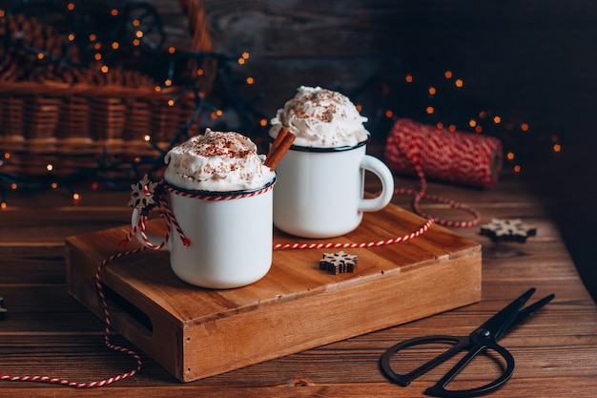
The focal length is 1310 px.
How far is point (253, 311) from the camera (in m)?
1.050
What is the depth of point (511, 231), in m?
1.284
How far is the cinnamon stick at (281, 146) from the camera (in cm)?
104.3
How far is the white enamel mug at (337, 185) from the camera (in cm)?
111.4
